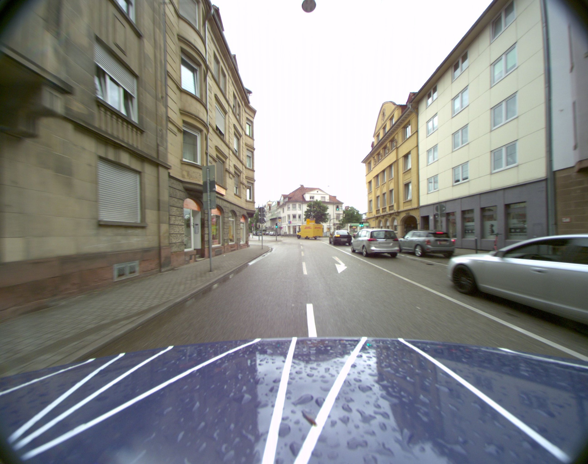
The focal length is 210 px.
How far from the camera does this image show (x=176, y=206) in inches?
349

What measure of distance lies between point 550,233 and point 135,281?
56.7ft

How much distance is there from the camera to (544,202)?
979cm

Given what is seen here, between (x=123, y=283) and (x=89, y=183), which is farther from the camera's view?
(x=123, y=283)

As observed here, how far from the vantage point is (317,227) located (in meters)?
37.2

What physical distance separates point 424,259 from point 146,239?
13.0 meters

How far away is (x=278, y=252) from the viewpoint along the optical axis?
17.6 meters

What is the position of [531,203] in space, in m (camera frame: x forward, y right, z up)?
(10.28, 11.78, 1.52)

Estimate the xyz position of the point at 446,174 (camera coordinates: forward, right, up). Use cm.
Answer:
(1645, 1204, 476)

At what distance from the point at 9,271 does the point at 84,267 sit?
1.46 metres

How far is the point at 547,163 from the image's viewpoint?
31.7 feet

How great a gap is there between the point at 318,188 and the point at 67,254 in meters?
73.5

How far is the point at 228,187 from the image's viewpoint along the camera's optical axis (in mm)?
15186

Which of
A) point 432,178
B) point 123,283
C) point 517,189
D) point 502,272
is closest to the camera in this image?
point 502,272

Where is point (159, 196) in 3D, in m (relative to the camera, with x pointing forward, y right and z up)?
(7.69, -5.05, 1.43)

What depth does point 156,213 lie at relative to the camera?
24.8 feet

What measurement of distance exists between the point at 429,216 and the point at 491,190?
6.25 metres

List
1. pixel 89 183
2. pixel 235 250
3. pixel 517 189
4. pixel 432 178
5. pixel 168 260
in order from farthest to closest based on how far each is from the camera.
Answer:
pixel 432 178 → pixel 235 250 → pixel 517 189 → pixel 168 260 → pixel 89 183

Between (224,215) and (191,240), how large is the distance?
434 centimetres

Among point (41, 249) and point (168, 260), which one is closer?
point (41, 249)

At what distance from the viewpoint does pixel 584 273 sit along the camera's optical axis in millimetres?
2786

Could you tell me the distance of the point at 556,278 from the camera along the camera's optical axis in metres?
3.05

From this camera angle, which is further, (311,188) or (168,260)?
(311,188)
